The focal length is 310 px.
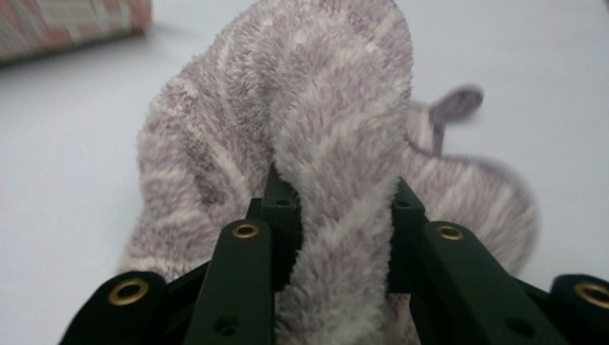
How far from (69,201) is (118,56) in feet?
0.338

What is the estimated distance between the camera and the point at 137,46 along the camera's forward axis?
19.8cm

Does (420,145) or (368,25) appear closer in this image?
(368,25)

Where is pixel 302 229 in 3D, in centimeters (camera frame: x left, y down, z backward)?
(0.0, 1.3, -7.2)

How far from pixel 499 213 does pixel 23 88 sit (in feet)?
0.794

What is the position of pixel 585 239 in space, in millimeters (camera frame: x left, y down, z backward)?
(-117, 28, -129)

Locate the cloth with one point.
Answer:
(338,144)

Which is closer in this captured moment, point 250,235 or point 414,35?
point 250,235

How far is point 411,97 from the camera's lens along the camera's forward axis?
0.574ft

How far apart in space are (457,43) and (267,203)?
0.643 ft

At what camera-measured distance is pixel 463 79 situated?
0.606ft

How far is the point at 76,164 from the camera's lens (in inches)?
5.71

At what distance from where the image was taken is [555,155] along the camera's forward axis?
15.3 cm

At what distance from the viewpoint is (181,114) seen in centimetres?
8.6

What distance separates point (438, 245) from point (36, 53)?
0.239 meters

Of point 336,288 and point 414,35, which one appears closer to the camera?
point 336,288

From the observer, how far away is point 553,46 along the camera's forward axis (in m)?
0.207

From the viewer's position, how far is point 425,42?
0.206 metres
